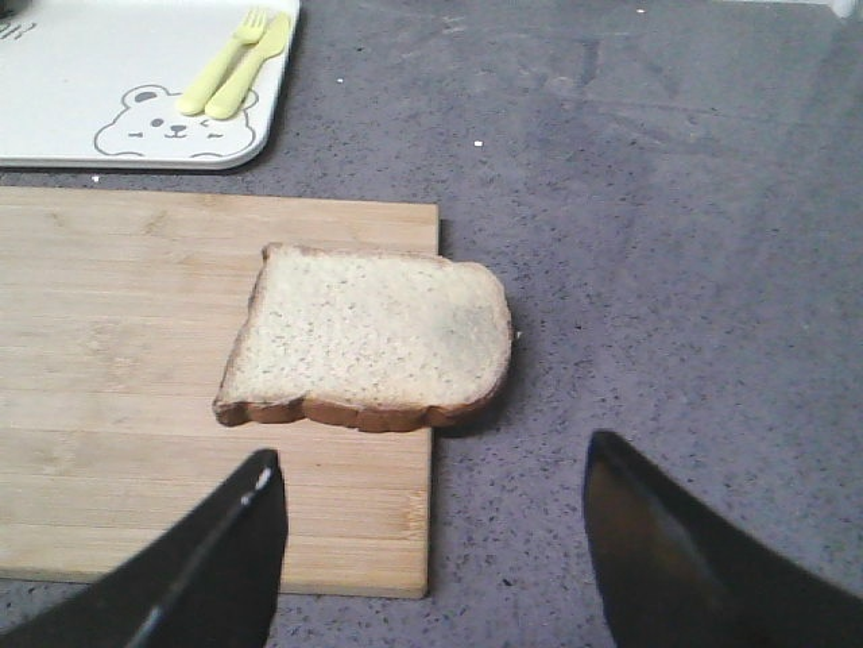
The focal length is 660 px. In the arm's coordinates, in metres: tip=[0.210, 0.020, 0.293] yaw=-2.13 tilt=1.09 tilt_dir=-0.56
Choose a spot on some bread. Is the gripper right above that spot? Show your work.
Bread: pixel (375, 340)
Spot straight below the gripper: below the picture
Error right in the picture ≈ -0.031 m
Error up in the picture ≈ 0.157 m
Picture right, in the arm's axes = (cos(yaw), sin(yaw)) = (cos(-2.13), sin(-2.13)) = (-0.531, -0.848)
Picture up, in the arm's axes = (-sin(yaw), cos(yaw)) = (0.848, -0.531)
Move = error right * picture right + error up * picture up = -0.031 * (-0.531, -0.848) + 0.157 * (0.848, -0.531) = (0.150, -0.057) m
New position = tip + move = (0.210, 0.020) + (0.150, -0.057) = (0.360, -0.037) m
Distance to move = sqrt(0.150^2 + (-0.057)^2) = 0.160 m
Lined up (within 0.02 m)? 0.160 >= 0.02, so no
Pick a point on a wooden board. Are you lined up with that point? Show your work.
Wooden board: pixel (127, 284)
Spot straight below the gripper: below the picture
Error right in the picture ≈ -0.173 m
Error up in the picture ≈ 0.209 m
Picture right, in the arm's axes = (cos(yaw), sin(yaw)) = (cos(-2.13), sin(-2.13)) = (-0.531, -0.848)
Picture up, in the arm's axes = (-sin(yaw), cos(yaw)) = (0.848, -0.531)
Move = error right * picture right + error up * picture up = -0.173 * (-0.531, -0.848) + 0.209 * (0.848, -0.531) = (0.269, 0.036) m
New position = tip + move = (0.210, 0.020) + (0.269, 0.036) = (0.479, 0.056) m
Distance to move = sqrt(0.269^2 + 0.036^2) = 0.271 m
Lined up (within 0.02 m)? 0.271 >= 0.02, so no
